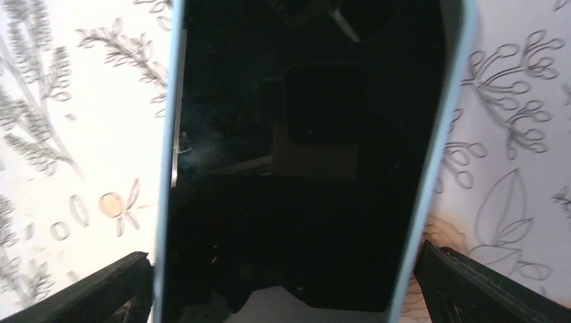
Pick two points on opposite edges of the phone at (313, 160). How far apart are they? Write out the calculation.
Real size ≈ 8.6 cm
Edges: (163, 158), (439, 163)
Size in the image = √((439 - 163)² + (163 - 158)²) = 276 px
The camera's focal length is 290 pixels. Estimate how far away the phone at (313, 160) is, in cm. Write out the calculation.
Depth = focal length · real size / size in the image = 290 · 8.6 / 276 = 9.0 cm
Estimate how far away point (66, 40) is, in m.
0.088
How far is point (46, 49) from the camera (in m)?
0.089
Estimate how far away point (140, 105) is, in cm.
9.1
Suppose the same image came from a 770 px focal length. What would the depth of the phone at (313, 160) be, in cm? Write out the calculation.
Depth = focal length · real size / size in the image = 770 · 8.6 / 276 = 24.0 cm
